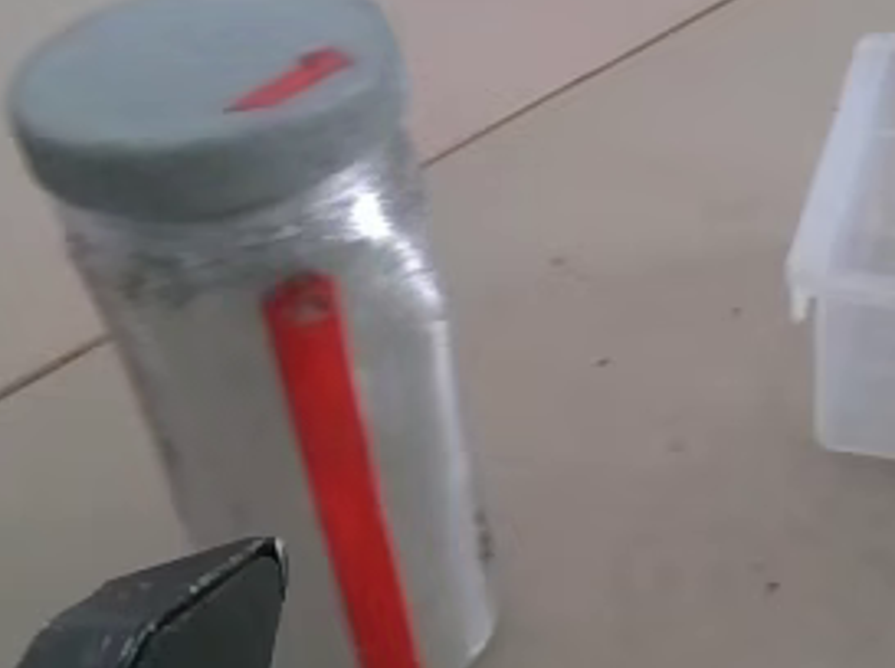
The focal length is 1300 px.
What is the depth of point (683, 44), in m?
0.397
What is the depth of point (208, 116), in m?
0.163
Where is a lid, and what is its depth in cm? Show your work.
Pixel: (191, 103)
Edge pixels: (21, 145), (399, 51)
Size in pixels = √((399 − 21)² + (145 − 51)²) = 390 px
Physical size ≈ 5.1 cm
Distance = focal length × physical size ÷ size in pixels = 1300 × 5.1 ÷ 390 = 17.0 cm
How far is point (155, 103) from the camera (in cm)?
16.7
